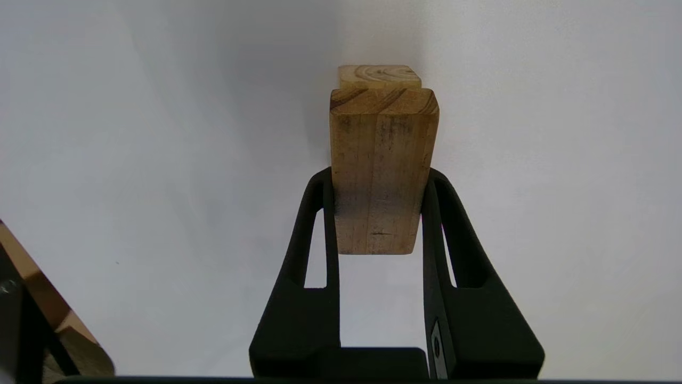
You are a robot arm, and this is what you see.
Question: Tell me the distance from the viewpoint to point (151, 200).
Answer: 7.9 in or so.

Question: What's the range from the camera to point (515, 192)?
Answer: About 7.5 in from the camera.

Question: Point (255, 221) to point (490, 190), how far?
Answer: That's roughly 5.4 in.

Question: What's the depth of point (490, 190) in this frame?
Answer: Estimated at 7.5 in.

